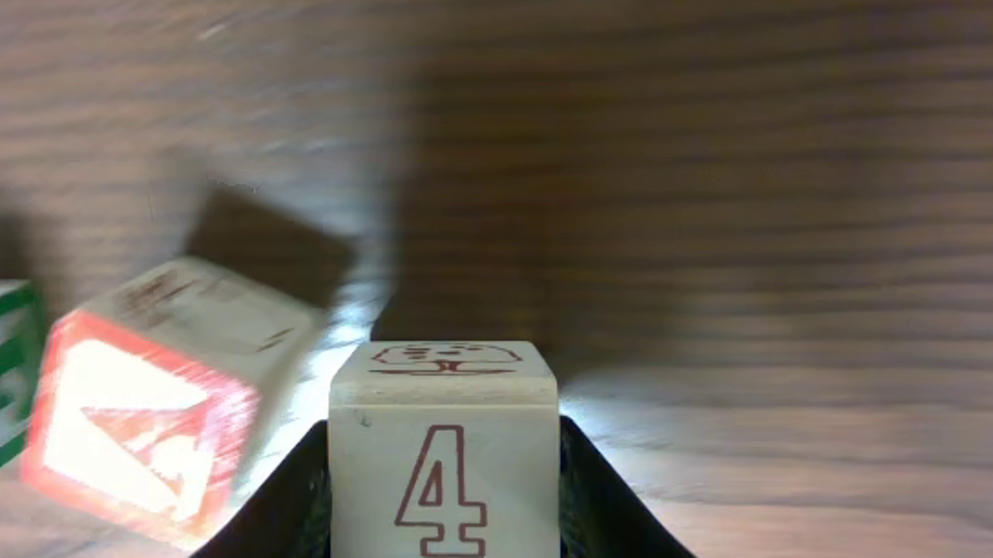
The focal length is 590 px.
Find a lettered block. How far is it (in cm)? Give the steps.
Pixel: (442, 423)
Edge pixels: (329, 463), (557, 463)
Span in pixels = 557 - 329 = 228 px
Real span ~ 3.1 cm
Distance from the camera = focal length * real span / span in pixels = 590 * 3.1 / 228 = 8.0 cm
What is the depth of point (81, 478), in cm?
9.0
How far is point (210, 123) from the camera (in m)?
0.103
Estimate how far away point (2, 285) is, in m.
0.113
